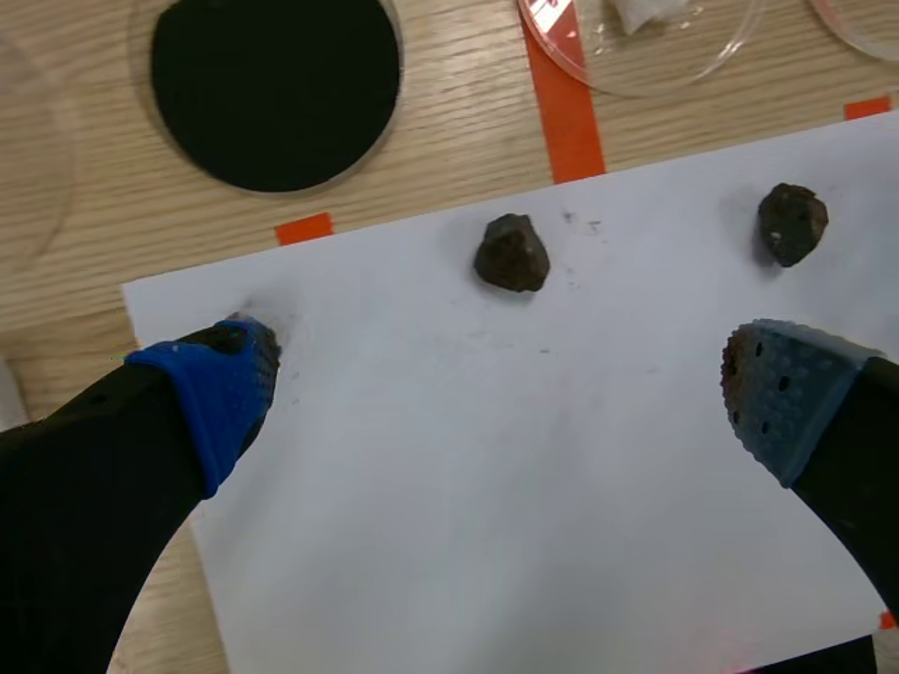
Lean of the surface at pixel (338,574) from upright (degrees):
90 deg
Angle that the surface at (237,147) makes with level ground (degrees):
3 deg
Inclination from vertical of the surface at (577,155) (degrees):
90 deg
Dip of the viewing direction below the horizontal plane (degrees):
84 deg
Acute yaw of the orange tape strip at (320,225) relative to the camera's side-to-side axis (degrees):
13 deg
